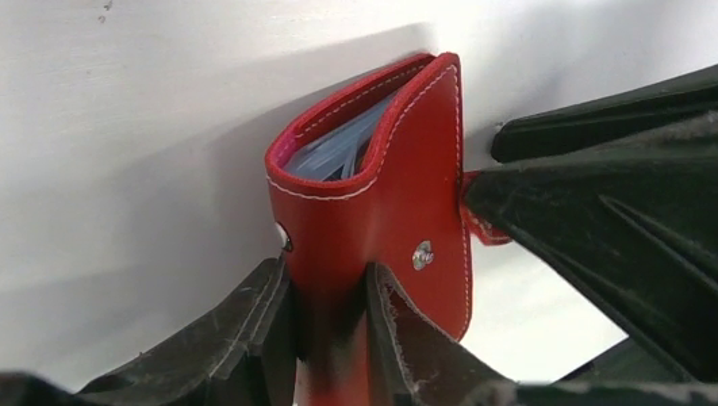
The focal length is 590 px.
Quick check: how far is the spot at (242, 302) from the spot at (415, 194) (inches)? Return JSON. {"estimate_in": 2.5}
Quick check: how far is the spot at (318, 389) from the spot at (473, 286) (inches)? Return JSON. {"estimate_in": 3.7}
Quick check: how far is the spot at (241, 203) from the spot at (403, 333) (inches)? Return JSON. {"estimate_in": 2.8}
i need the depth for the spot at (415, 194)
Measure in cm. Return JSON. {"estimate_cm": 15.6}
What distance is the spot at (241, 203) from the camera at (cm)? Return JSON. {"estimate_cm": 15.1}
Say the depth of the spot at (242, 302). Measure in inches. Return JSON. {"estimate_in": 4.3}
